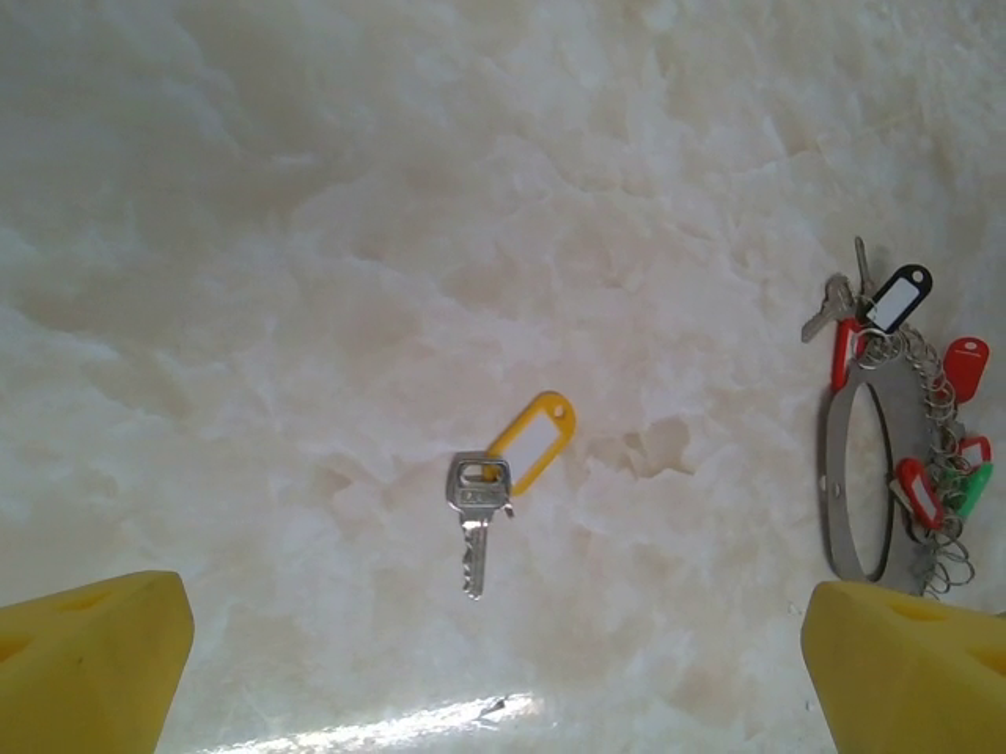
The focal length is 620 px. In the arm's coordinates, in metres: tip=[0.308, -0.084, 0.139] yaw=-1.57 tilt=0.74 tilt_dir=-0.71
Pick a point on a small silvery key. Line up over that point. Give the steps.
Small silvery key: pixel (477, 511)
Going straight down, the gripper lands at: (295, 512)
Gap right in the picture ≈ 0.067 m
Gap up in the picture ≈ -0.003 m
Picture right, in the arm's axes = (cos(yaw), sin(yaw)) = (cos(-1.57), sin(-1.57)) = (0.001, -1.000)
Picture up, in the arm's axes = (-sin(yaw), cos(yaw)) = (1.000, 0.001)
Move = gap right × picture right + gap up × picture up = 0.067 × (0.001, -1.000) + (-0.003) × (1.000, 0.001) = (-0.003, -0.067) m
New position = tip + move = (0.308, -0.084) + (-0.003, -0.067) = (0.305, -0.151) m
Distance to move = √((-0.003)² + (-0.067)²) = 0.067 m
Lined up already (within 0.02 m)? 0.067 ≥ 0.02, so no
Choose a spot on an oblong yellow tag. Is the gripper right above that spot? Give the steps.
Oblong yellow tag: pixel (532, 440)
Going straight down, the gripper lands at: (295, 512)
Gap right in the picture ≈ 0.091 m
Gap up in the picture ≈ 0.024 m
Picture right, in the arm's axes = (cos(yaw), sin(yaw)) = (cos(-1.57), sin(-1.57)) = (0.001, -1.000)
Picture up, in the arm's axes = (-sin(yaw), cos(yaw)) = (1.000, 0.001)
Move = gap right × picture right + gap up × picture up = 0.091 × (0.001, -1.000) + 0.024 × (1.000, 0.001) = (0.024, -0.091) m
New position = tip + move = (0.308, -0.084) + (0.024, -0.091) = (0.332, -0.175) m
Distance to move = √(0.024² + (-0.091)²) = 0.094 m
Lined up (within 0.02 m)? 0.094 ≥ 0.02, so no
